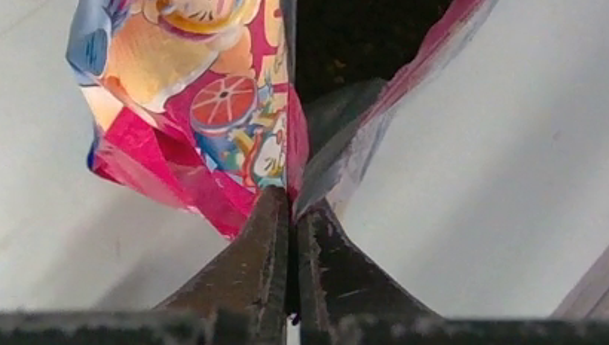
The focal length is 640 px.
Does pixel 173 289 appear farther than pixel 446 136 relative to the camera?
No

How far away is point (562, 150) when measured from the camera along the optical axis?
518 mm

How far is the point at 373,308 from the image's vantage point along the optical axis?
8.0 cm

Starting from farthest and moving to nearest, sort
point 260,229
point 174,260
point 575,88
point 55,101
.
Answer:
point 575,88
point 174,260
point 55,101
point 260,229

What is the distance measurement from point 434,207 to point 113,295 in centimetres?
23.6

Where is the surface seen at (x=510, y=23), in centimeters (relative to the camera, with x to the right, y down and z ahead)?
(16.0, -11.6, 49.2)

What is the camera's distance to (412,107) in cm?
47.2

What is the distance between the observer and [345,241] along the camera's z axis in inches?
4.19

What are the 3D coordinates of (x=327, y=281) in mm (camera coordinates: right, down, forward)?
(3, 15, 90)

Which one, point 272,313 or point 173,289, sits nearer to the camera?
point 272,313

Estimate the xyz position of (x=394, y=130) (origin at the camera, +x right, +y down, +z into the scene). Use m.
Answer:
(0.066, -0.031, 0.469)

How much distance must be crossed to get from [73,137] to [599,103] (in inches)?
16.17

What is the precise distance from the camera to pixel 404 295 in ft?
0.276

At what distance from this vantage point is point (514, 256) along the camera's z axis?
0.512m

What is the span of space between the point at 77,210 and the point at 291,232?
324mm

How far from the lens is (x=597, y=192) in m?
0.533

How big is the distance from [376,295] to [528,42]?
0.462 meters

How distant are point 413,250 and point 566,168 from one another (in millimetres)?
150

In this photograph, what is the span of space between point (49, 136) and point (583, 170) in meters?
0.409

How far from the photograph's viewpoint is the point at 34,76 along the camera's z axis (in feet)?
1.272

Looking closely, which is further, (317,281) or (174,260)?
(174,260)

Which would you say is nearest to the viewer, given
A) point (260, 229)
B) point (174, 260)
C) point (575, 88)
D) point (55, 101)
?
point (260, 229)

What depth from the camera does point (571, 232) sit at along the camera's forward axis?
0.528 m
